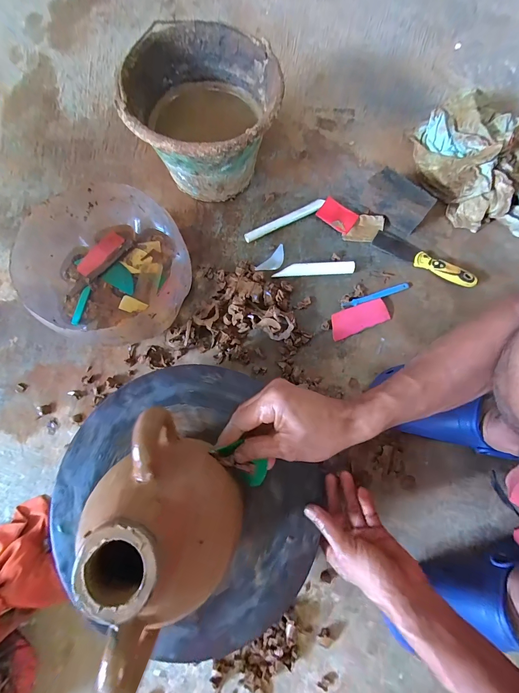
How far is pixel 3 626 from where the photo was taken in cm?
38.4

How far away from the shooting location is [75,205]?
498mm

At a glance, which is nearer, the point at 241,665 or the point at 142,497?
the point at 142,497

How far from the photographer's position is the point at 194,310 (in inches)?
21.65

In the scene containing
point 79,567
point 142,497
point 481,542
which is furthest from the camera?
point 481,542

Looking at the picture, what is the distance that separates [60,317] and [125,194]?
0.758 ft

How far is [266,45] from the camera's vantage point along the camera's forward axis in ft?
1.548

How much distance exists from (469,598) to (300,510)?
9.53 inches

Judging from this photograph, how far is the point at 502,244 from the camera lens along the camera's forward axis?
565 mm

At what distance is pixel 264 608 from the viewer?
35.6 centimetres

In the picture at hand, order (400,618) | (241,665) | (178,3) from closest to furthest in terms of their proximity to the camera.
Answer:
(400,618)
(241,665)
(178,3)

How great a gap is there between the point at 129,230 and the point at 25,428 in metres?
0.381

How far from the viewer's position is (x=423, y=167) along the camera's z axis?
0.595m

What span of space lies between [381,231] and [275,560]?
0.566m

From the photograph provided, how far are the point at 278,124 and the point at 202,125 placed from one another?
16.4 centimetres

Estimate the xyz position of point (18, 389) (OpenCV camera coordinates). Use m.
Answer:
(-0.405, 0.072, 0.507)

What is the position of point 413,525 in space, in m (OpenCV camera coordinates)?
(0.235, 0.273, 0.461)

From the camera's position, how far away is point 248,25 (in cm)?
80.1

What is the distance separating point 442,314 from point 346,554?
1.387 ft

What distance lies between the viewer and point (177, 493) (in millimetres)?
255

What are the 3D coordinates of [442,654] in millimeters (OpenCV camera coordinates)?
(168, 282, 276)

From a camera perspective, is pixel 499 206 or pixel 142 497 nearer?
pixel 142 497
